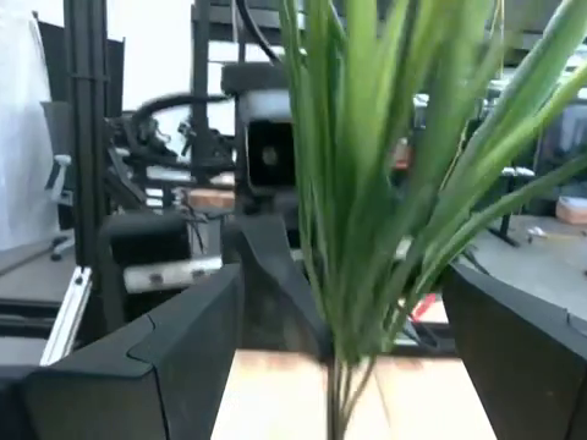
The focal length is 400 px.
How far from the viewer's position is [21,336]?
55.0cm

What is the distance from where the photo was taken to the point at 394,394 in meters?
0.475

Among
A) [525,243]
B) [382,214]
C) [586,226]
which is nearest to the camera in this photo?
[382,214]

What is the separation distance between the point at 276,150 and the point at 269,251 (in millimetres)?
63

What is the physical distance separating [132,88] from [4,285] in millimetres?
1803

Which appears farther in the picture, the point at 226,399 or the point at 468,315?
the point at 226,399

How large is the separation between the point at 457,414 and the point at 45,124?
12.334 ft

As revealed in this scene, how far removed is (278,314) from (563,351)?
0.121 meters

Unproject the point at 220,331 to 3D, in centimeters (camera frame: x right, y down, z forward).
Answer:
(-1.6, 2.4, 8.7)

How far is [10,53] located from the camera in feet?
9.728

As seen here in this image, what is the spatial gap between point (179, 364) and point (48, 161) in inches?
154.87

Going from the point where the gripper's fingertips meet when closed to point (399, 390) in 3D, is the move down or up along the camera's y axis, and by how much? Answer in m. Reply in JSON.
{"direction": "down", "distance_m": 0.193}

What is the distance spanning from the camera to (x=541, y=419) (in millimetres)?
67

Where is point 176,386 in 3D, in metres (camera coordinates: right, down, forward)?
(-0.019, 0.028, 0.066)

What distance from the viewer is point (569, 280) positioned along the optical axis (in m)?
3.217

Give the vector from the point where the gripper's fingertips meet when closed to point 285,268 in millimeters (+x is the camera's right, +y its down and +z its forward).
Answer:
(-20, 3, 62)

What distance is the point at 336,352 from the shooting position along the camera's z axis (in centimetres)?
13.2

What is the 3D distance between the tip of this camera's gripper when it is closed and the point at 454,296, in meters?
0.026

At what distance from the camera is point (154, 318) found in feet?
0.244

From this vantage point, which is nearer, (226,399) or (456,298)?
(456,298)

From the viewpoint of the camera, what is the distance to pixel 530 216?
504.4 centimetres

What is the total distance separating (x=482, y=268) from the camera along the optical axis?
11.169ft

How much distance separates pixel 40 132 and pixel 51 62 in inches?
22.24

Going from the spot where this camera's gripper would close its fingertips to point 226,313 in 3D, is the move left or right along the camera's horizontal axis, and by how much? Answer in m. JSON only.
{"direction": "left", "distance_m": 0.032}

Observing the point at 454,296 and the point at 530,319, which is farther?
the point at 454,296

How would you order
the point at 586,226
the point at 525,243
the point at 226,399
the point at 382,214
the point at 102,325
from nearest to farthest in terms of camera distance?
1. the point at 382,214
2. the point at 226,399
3. the point at 102,325
4. the point at 525,243
5. the point at 586,226

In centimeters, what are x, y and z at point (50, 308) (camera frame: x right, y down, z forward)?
(-34.8, 12.8, 58.8)
